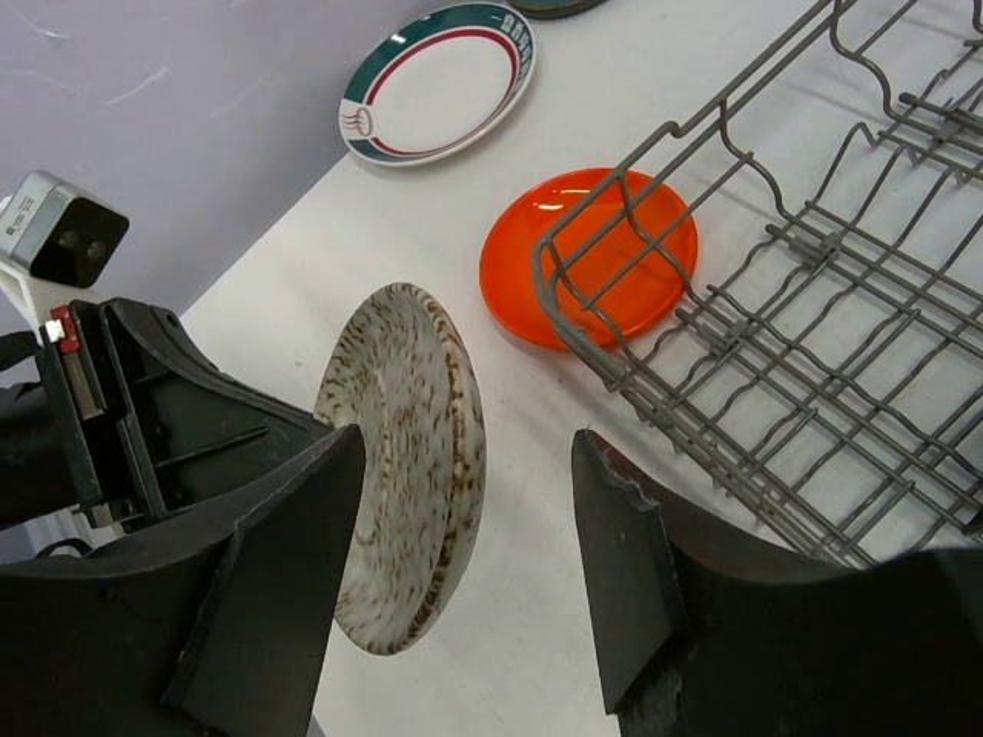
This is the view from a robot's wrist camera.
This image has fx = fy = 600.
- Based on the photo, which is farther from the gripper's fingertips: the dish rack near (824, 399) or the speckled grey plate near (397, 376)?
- the dish rack
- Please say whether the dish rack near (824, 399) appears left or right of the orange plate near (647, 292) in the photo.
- right
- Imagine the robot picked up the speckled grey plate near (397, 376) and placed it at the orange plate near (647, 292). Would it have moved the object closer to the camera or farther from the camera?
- farther
